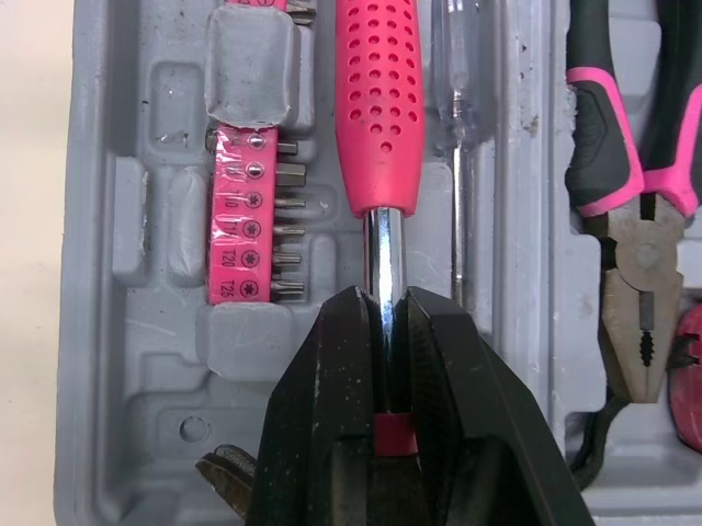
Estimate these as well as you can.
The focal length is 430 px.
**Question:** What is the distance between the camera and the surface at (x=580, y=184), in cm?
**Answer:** 12.3

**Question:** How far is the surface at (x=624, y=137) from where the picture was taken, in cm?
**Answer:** 11.8

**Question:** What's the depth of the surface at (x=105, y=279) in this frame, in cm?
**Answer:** 10.3

